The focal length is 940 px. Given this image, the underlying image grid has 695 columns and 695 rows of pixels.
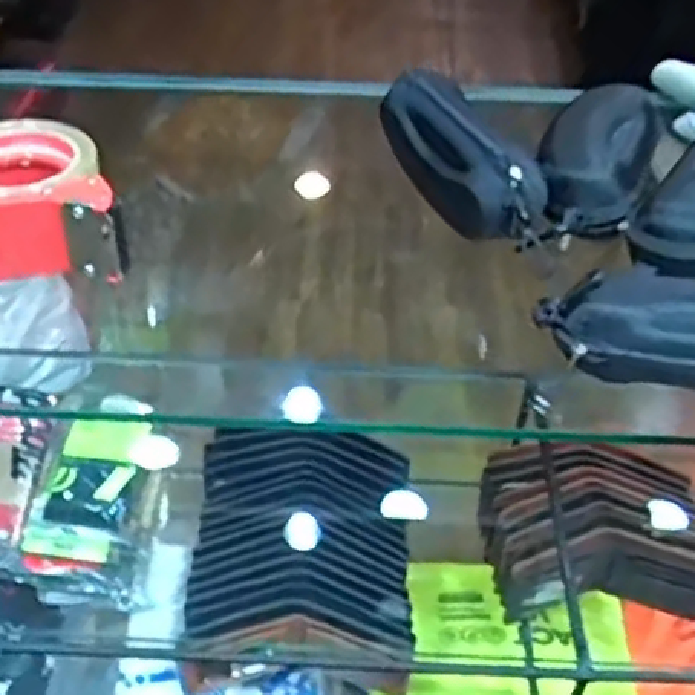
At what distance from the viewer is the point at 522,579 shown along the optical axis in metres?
0.923

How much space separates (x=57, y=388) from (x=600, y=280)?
715mm

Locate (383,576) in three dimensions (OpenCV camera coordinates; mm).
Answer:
(34, 213, 869)

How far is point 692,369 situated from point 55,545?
24.65 inches

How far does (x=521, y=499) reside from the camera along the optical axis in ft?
3.050

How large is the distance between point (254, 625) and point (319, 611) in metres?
0.060

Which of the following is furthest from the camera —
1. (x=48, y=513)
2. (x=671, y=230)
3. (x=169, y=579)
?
(x=169, y=579)

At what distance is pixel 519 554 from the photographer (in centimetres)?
91.2

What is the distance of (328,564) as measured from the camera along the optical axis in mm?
883

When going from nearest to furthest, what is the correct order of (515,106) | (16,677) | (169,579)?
(515,106), (16,677), (169,579)

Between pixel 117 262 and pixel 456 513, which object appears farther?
pixel 456 513

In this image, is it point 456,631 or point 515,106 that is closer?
point 515,106

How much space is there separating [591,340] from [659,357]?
0.036 m

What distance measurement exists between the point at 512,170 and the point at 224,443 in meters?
0.530

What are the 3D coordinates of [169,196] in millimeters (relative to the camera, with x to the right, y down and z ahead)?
(-505, -426, 2660)

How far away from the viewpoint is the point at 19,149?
624 mm

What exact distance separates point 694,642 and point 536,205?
0.677 m

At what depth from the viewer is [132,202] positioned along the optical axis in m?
2.676

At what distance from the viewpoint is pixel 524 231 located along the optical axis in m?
0.572

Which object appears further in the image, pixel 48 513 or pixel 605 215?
pixel 48 513

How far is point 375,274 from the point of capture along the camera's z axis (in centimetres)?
237.3

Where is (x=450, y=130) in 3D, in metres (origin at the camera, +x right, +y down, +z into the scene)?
(0.066, -0.140, 0.619)

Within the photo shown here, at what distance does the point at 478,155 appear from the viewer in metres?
0.599
